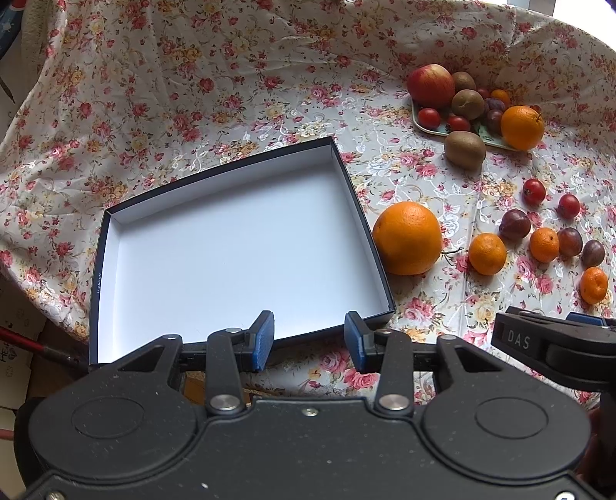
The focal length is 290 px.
Work out how far the spot at (227, 287) is from the camera's viewpoint.
[A] 286 mm
[B] 417 mm
[C] 607 mm
=> [A]
does the camera sit more than 490 mm from the spot at (402, 270)
[A] No
[B] Yes
=> [A]
Is the spot at (350, 373) farther from the camera than the spot at (463, 194)?
[A] No
[B] Yes
=> [A]
what is distance of the spot at (469, 214) to the camera
[A] 288 mm
[B] 97 mm
[C] 168 mm
=> [A]
Give the depth of the spot at (524, 86) relative to the camera.
[A] 119 mm
[B] 72 mm
[C] 330 mm
[D] 198 mm
=> [C]
